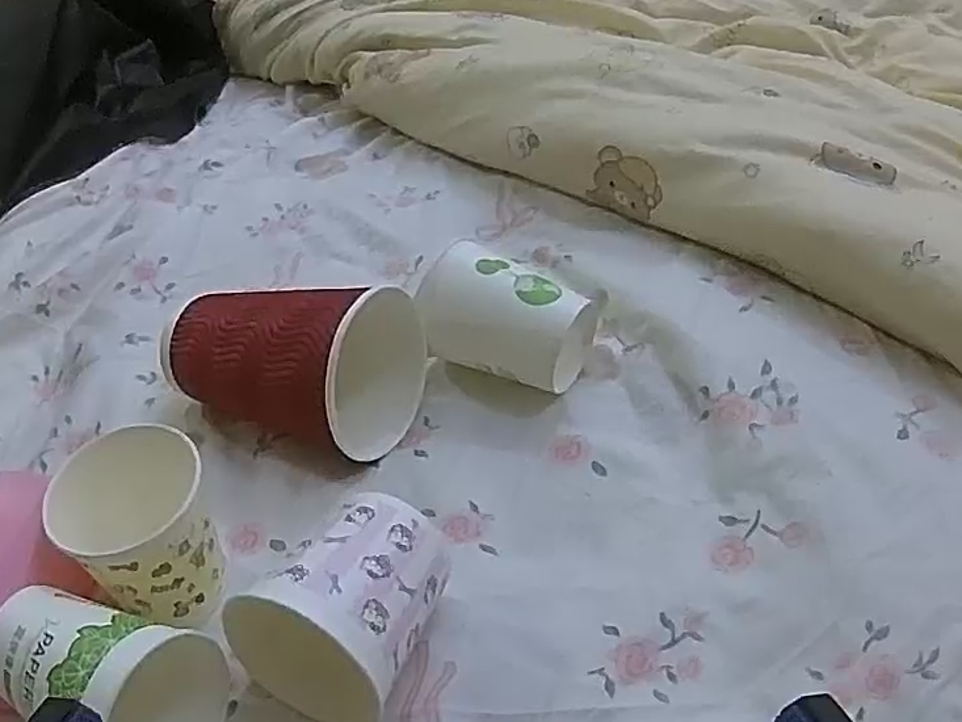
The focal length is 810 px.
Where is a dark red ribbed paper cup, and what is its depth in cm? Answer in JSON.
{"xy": [327, 368], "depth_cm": 35.7}
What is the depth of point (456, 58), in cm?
61.0
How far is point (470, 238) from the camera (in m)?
0.545
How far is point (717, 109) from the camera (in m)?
0.485
